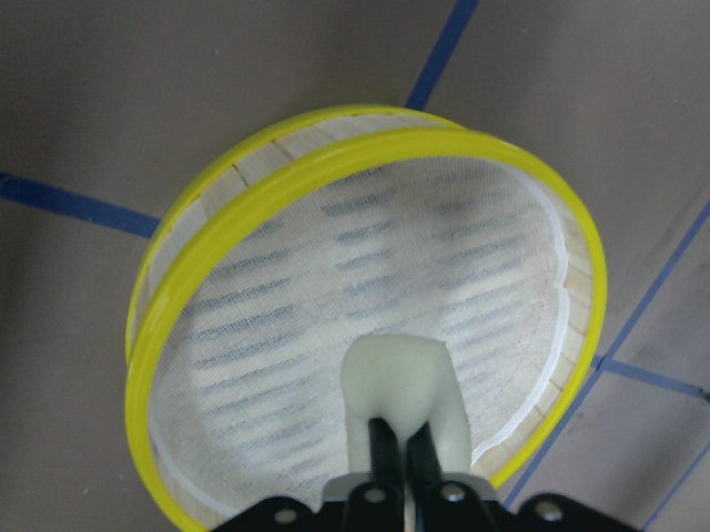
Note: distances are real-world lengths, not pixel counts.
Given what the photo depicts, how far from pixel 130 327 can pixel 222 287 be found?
4.6cm

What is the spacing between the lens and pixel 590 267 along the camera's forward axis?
254 millimetres

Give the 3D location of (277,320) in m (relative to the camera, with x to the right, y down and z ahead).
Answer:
(-0.036, 0.025, 0.228)

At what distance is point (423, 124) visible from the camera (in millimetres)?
217

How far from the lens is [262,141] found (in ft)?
0.68

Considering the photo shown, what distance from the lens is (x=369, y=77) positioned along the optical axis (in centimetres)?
22.3

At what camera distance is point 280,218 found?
208mm

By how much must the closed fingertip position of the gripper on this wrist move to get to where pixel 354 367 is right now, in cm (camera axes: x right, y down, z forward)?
(-1.4, -2.6, 0.4)

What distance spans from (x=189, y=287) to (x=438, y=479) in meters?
0.10

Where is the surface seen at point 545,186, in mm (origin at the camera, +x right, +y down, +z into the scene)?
(81, -34, 224)

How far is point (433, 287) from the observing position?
25.3 centimetres

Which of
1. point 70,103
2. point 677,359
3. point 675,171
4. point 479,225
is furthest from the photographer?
point 677,359

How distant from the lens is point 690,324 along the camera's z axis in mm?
404

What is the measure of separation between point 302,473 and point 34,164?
0.19 metres

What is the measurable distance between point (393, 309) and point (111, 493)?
0.18m

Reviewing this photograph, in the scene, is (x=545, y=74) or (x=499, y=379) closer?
(x=545, y=74)

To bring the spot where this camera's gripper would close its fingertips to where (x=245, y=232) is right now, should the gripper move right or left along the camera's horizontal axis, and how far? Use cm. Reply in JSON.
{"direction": "left", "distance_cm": 4.9}

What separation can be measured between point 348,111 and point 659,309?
0.29 metres

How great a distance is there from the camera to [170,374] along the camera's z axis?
213 millimetres

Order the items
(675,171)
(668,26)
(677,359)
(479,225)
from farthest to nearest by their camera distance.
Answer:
1. (677,359)
2. (675,171)
3. (668,26)
4. (479,225)

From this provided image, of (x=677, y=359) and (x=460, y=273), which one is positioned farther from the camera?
(x=677, y=359)

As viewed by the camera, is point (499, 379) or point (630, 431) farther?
point (630, 431)

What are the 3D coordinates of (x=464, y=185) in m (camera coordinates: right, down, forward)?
(0.047, -0.036, 0.229)

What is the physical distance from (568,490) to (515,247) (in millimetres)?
300

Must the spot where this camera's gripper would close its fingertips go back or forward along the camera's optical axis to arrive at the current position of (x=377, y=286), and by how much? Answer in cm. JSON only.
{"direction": "forward", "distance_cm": 8.1}

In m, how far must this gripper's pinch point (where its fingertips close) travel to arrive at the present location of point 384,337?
0.04

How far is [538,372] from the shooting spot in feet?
0.95
